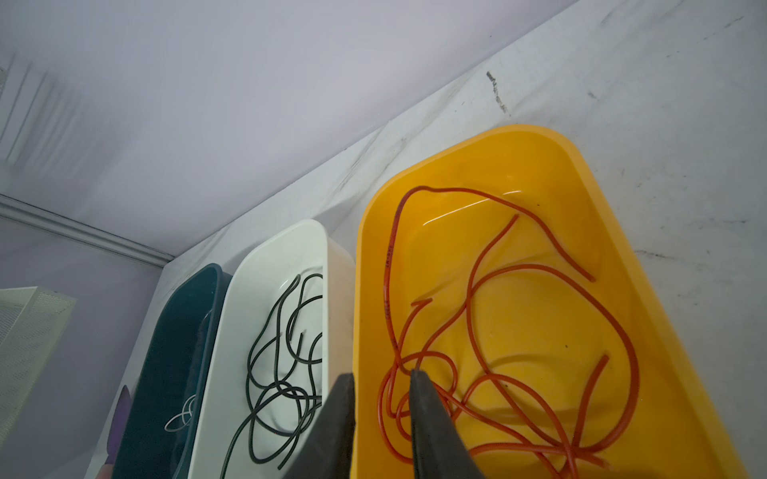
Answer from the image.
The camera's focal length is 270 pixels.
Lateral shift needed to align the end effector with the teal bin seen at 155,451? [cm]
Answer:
left: 28.0 centimeters
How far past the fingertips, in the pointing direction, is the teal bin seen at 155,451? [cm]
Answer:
12.8 centimeters
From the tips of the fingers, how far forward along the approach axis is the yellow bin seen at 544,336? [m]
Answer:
0.070 meters
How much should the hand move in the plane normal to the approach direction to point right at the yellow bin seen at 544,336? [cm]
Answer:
right: 11.4 centimeters and down: 5.4 centimeters
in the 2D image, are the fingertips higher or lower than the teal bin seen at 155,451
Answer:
higher
